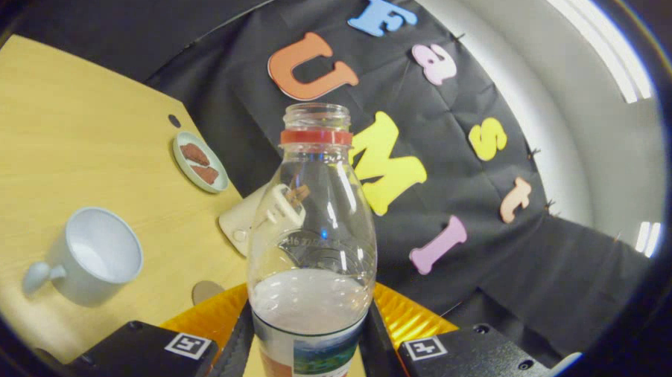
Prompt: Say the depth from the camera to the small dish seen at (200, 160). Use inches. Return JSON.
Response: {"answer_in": 23.1}

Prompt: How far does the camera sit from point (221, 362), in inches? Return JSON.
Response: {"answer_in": 2.3}

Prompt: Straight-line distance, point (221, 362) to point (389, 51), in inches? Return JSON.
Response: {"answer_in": 45.4}

